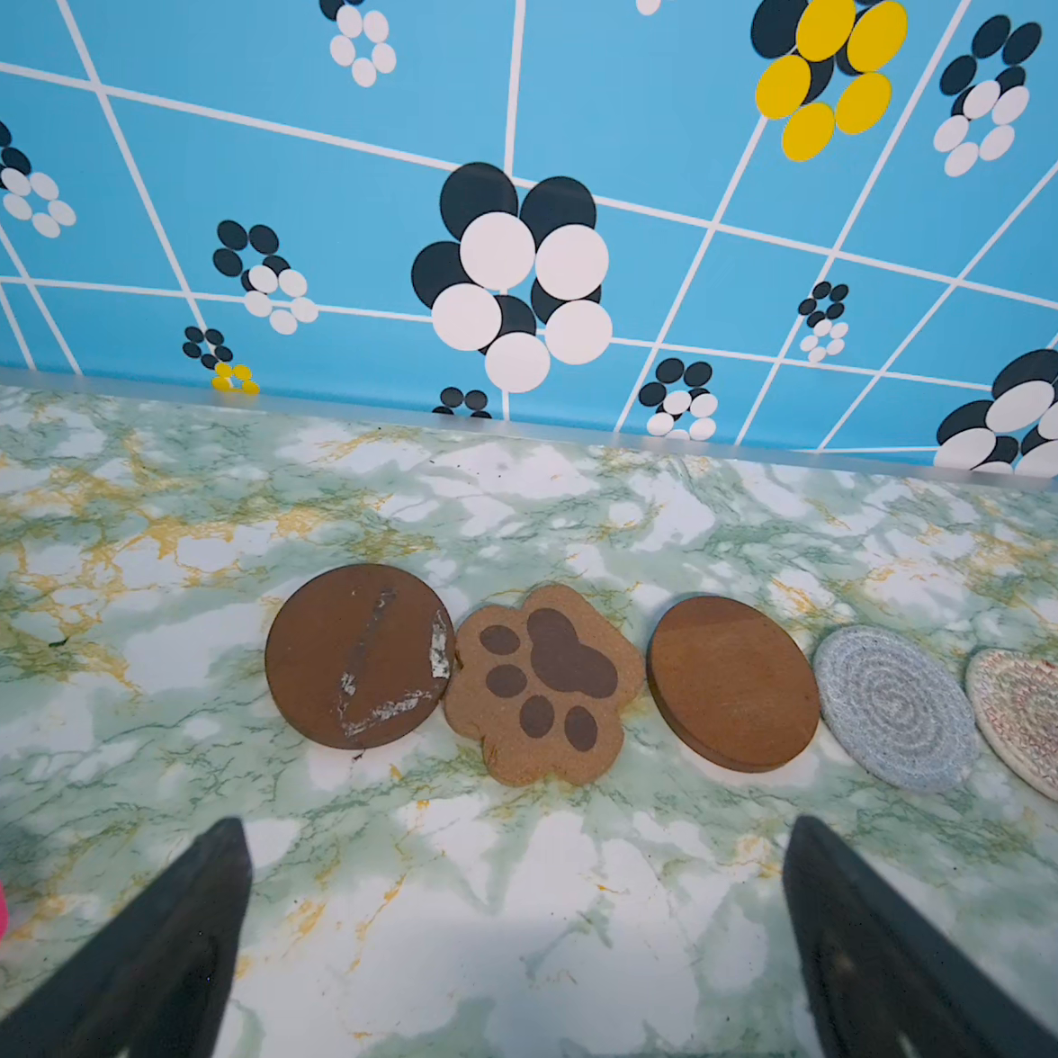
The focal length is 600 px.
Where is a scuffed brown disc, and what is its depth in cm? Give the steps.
Location: (359, 642)
Endpoints: (265, 656), (451, 656)
Size in pixels = 451 - 265 = 186 px
Actual size ≈ 11.0 cm
Depth = focal length × actual size / size in pixels = 600 × 11.0 / 186 = 35.5 cm
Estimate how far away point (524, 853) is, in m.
0.320
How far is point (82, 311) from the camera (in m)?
0.478
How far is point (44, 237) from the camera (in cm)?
43.5
